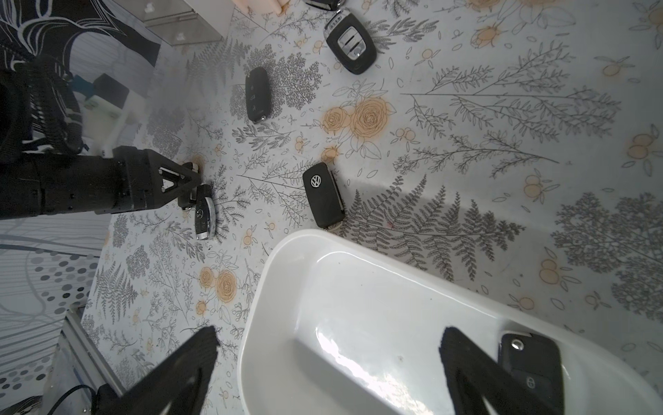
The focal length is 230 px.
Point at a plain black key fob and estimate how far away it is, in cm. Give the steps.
Pixel: (323, 195)
Opposite edges: (313, 166), (332, 225)
Size in pixels = √((332 - 313)² + (225 - 166)²) = 62 px
Actual size ≈ 6.4 cm
Distance from the camera = focal length · actual size / size in pixels = 230 · 6.4 / 62 = 23.7 cm
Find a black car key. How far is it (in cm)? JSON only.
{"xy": [351, 44], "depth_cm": 25.2}
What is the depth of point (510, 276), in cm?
17.9
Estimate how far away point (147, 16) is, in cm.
37.0
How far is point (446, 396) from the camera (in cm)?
18.3
